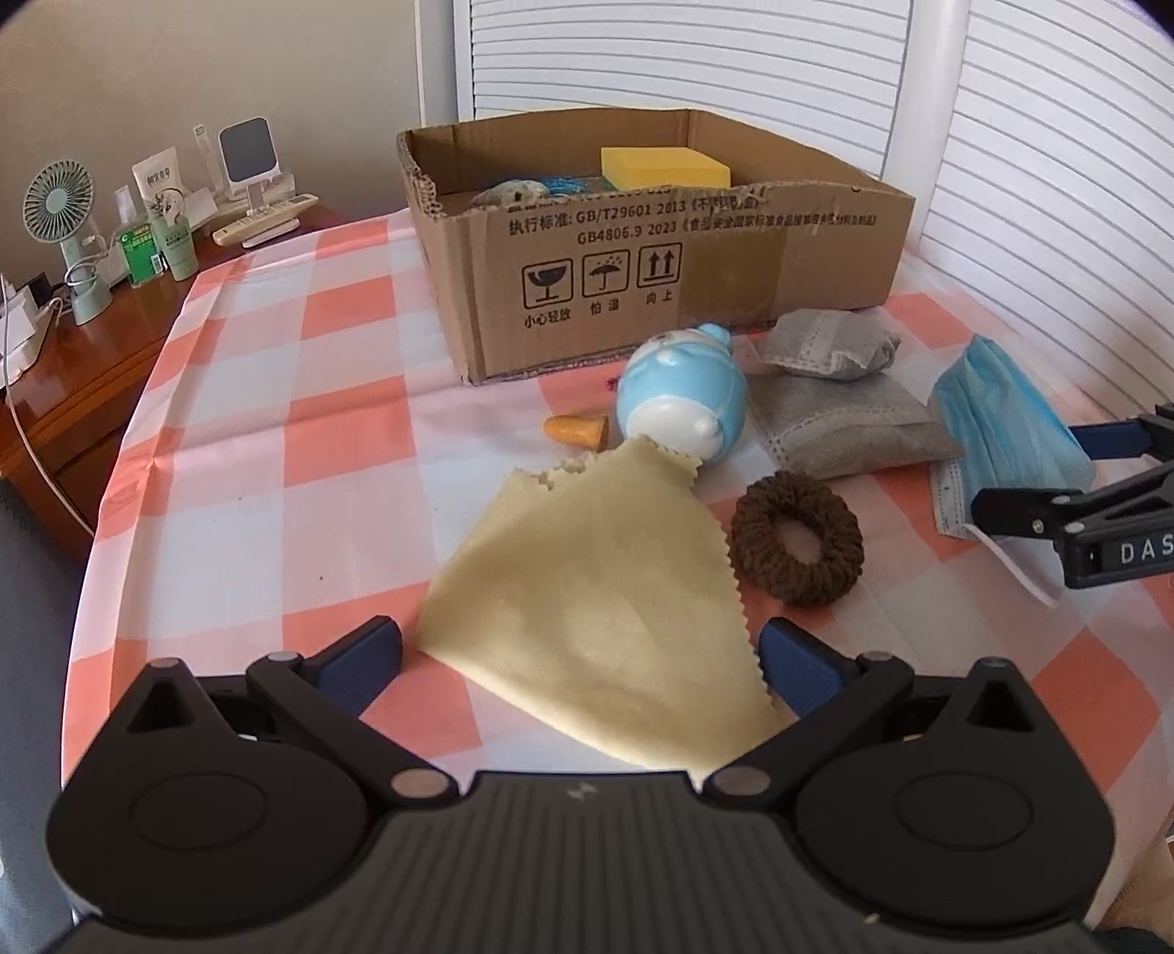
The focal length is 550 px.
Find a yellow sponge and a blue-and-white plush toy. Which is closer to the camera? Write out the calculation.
Yellow sponge: pixel (629, 166), depth ≈ 30.0 cm
Blue-and-white plush toy: pixel (682, 385), depth ≈ 16.4 cm
Depths: 16.4 < 30.0
Answer: blue-and-white plush toy
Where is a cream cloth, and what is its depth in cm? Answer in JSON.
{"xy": [588, 601], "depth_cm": 14.3}
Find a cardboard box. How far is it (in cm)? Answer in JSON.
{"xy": [552, 282], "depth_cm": 19.6}
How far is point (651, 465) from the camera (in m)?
0.168
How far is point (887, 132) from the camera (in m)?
0.367
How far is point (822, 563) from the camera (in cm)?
15.0
